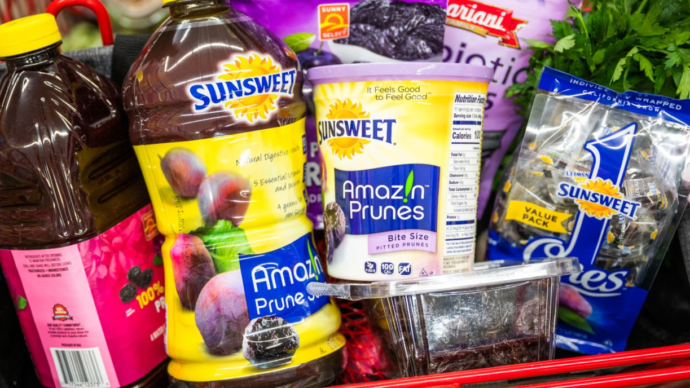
Q1. What's farther from the viewpoint: the purple lid on canister located at (x=400, y=71) or the gray fabric cart liner located at (x=14, y=361)?
a) the purple lid on canister b) the gray fabric cart liner
A1. b

Q2. Can you tell how far the packaged food item with label located at (x=229, y=197) is from the camera?
a) 246.5 centimeters b) 56.1 centimeters c) 26.8 centimeters d) 117.6 centimeters
A2. b

Q3. how wide would u say the sunsweet amaz!n prunes canister located at (x=400, y=166) is
a) 9.8 centimeters b) 4.8 centimeters c) 2.3 centimeters d) 20.0 centimeters
A3. a

Q4. Can u tell how long the purple lid on canister located at (x=400, y=71) is
a) 3.7 centimeters b) 19.9 centimeters c) 6.5 centimeters d) 11.4 centimeters
A4. d

